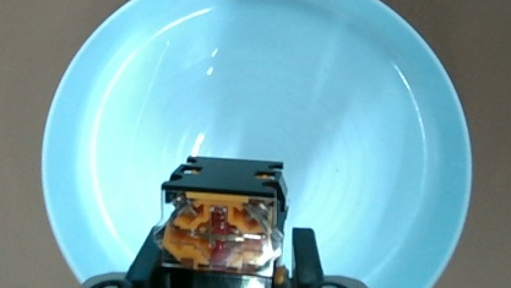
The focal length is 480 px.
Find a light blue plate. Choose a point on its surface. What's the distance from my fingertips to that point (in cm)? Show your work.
Where the fingertips would meet: pixel (231, 269), depth ≈ 16.4 cm
Light blue plate: pixel (234, 60), depth ≈ 20.9 cm
Ahead = object depth − fingertip depth = 20.9 − 16.4 = 4.5 cm
Right of the fingertips ≈ -0.1 cm
Down from the fingertips ≈ -7.5 cm
Distance = √(ahead² + right² + down²) = √(4.5² + (-0.1)² + (-7.5)²) = 8.7 cm
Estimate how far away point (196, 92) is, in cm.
21.2
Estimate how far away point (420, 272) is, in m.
0.215
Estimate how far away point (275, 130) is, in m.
0.215
